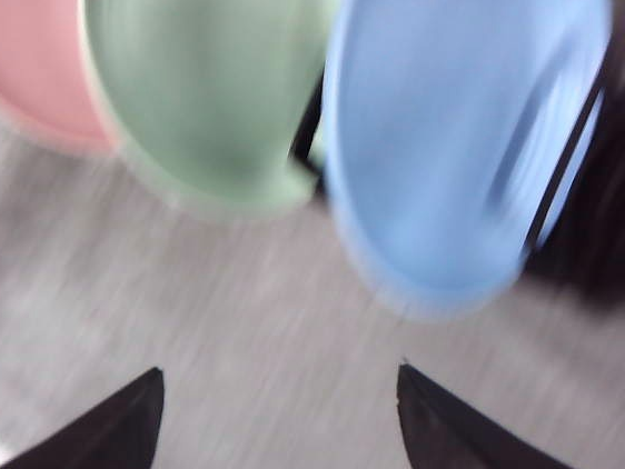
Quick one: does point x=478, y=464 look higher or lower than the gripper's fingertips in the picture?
lower

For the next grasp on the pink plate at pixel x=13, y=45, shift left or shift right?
left

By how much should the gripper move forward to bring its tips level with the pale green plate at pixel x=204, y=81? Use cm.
23.8 cm

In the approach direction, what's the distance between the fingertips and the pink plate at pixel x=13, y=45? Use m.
0.271 m

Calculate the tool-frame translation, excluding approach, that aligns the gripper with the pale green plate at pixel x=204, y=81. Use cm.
left: 4.8 cm / up: 6.4 cm

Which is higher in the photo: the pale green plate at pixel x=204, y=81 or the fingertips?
the pale green plate at pixel x=204, y=81

